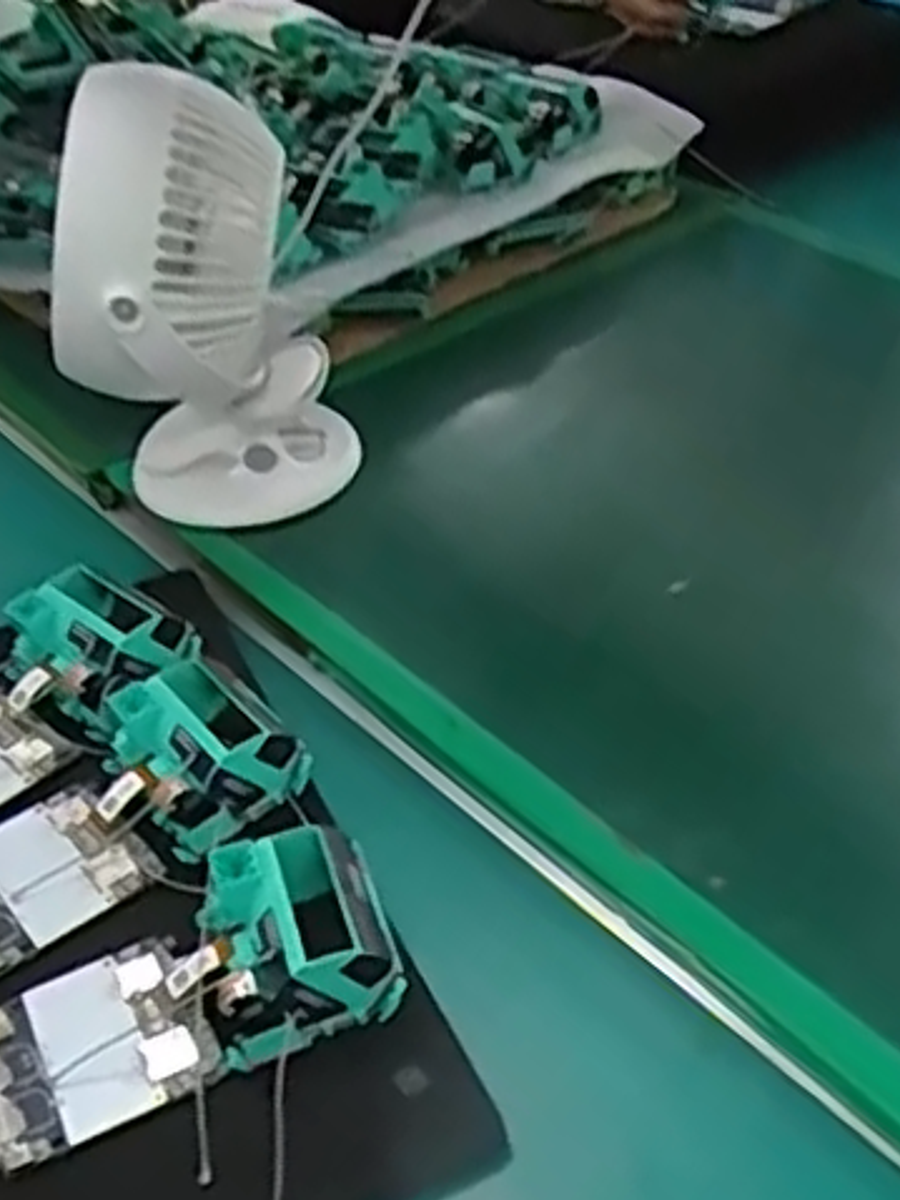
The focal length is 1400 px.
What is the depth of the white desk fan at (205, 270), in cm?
62.8
